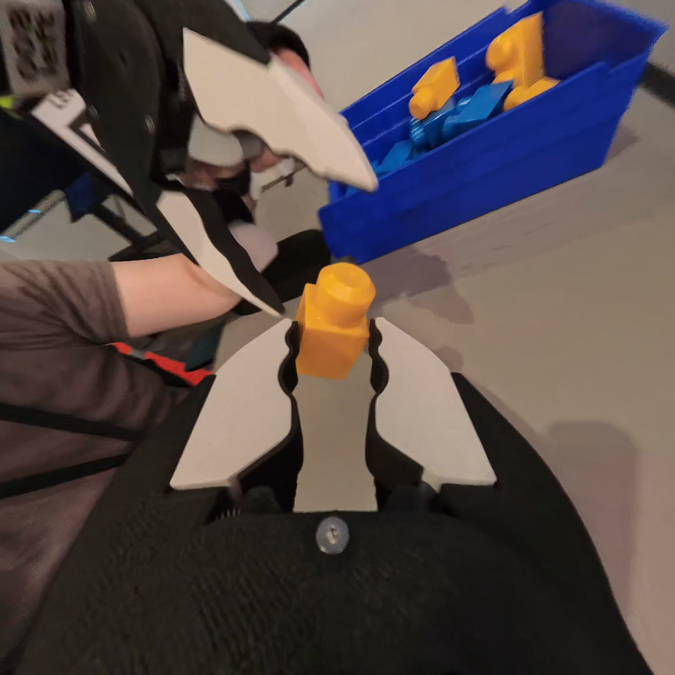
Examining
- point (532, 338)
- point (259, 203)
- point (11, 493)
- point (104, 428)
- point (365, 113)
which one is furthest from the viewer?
point (259, 203)

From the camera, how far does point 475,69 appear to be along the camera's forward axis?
1.181ft

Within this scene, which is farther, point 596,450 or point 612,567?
point 596,450

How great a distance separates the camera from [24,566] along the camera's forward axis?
0.845 ft

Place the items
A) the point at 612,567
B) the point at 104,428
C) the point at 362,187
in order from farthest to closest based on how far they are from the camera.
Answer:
the point at 104,428 → the point at 612,567 → the point at 362,187

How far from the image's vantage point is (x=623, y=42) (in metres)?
0.226

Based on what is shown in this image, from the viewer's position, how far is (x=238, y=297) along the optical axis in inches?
16.22

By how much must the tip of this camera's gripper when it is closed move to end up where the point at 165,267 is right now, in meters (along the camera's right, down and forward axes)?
(-0.230, -0.088, 0.236)

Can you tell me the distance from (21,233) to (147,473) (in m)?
4.218

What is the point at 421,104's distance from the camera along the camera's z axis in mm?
340

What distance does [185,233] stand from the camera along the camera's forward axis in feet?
0.533

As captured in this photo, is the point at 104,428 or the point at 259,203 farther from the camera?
the point at 259,203

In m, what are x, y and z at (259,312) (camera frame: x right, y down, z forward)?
(-0.119, -0.039, 0.433)

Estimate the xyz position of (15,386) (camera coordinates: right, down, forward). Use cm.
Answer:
(-33.4, 5.1, 29.4)

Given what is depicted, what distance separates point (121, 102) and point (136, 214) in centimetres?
345.2

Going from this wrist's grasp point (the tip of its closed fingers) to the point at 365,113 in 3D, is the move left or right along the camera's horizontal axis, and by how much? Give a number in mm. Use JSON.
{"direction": "right", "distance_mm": 40}

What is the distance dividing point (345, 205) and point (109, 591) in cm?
30.8

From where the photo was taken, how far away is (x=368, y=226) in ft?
1.050

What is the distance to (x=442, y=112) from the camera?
34.2 cm

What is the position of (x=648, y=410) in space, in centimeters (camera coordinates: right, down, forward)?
(20.0, 4.7, 18.2)

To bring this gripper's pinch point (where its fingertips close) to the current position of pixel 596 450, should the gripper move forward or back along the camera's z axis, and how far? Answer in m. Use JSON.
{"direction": "forward", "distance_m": 0.039}

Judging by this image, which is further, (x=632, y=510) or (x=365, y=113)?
(x=365, y=113)

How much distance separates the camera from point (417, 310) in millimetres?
301

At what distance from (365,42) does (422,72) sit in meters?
2.414

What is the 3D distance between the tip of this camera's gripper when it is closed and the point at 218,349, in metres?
0.343

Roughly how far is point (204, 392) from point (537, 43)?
0.489 m

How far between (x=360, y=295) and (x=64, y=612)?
11.0 cm
